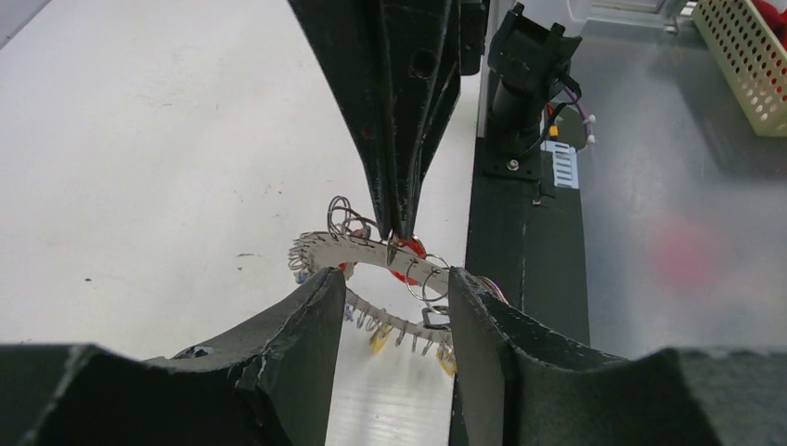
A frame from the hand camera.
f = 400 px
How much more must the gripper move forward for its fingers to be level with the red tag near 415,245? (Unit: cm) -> 3.1 cm
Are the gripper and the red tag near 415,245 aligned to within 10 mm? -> Nope
